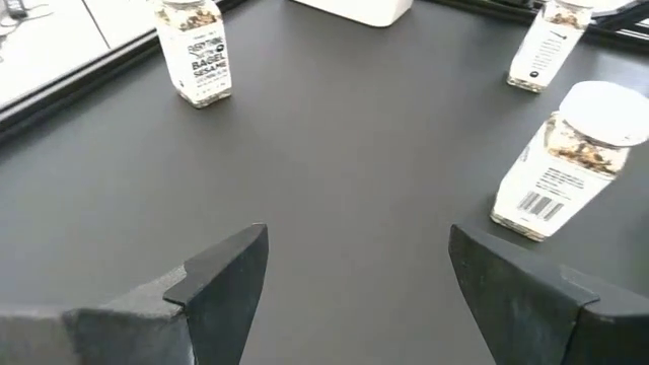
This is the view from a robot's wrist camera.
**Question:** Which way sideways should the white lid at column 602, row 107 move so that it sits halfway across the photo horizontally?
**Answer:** Left

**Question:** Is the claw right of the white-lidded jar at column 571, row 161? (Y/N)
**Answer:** N

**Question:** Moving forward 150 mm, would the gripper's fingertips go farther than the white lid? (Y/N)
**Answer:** Y

